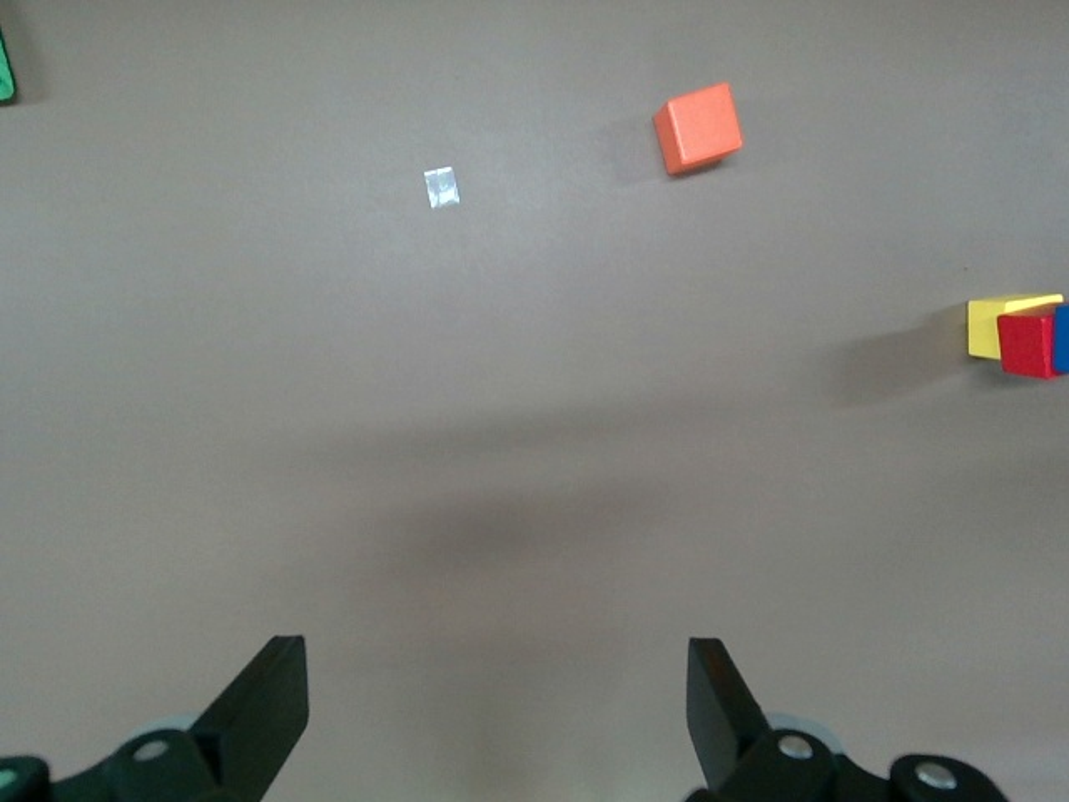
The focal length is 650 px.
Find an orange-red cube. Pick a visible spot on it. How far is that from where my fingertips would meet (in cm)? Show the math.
Where the fingertips would meet: at (499, 653), depth ≈ 16.4 cm
Orange-red cube: at (700, 127), depth ≈ 49.2 cm
Forward = object depth − fingertip depth = 49.2 − 16.4 = 32.8 cm
Right of the fingertips ≈ 13.3 cm
Down from the fingertips ≈ -27.7 cm
Distance = √(forward² + right² + down²) = √(32.8² + 13.3² + (-27.7)²) = 44.9 cm
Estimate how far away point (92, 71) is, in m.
0.507
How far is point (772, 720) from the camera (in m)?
0.647
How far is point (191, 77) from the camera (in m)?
0.511
